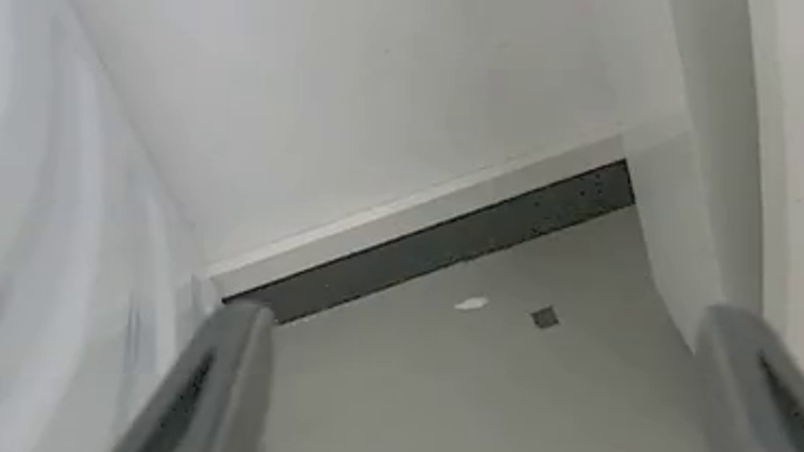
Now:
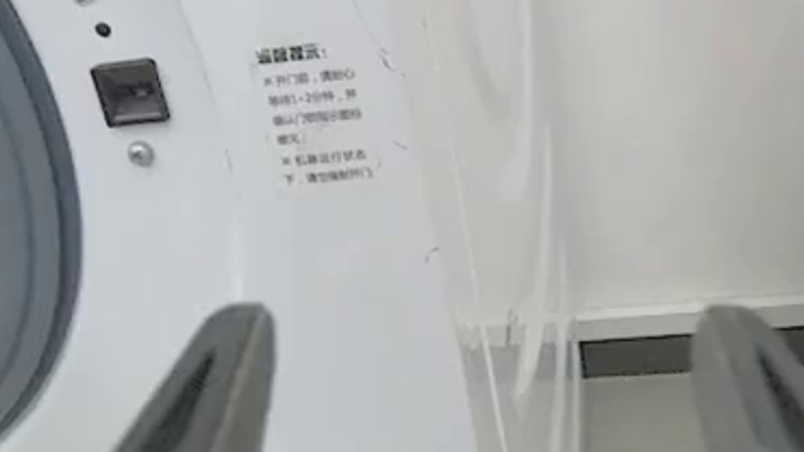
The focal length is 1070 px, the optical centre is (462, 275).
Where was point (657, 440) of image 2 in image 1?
[337, 385]
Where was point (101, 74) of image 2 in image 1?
out of view
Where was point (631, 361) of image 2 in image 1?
[291, 303]
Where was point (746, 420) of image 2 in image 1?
on the gripper
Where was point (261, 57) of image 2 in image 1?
out of view
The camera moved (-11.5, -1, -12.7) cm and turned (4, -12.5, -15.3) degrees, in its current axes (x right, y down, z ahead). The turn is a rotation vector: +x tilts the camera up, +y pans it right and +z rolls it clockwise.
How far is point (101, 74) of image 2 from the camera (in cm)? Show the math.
In image 1: out of view, so can't triangulate
Estimated depth ≈ 35.8 cm
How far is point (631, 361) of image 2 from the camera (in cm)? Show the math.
In image 1: (291, 303)
Lens distortion: small
Corrected for the turn = (291, 303) rotated by (-4, 12.5, 15.3) degrees = (512, 362)
Shift in x = 512 - 631 = -119 px
Pixels from centre = 512 - 462 = 50 px
Depth = (focal length * move right - pixels from centre * move ahead) / shift = (1070 * (-11.5) - 50 * (-12.7)) / (-119) = (-12305 - (-635)) / (-119) = -11670 / (-119) = 98.1 cm
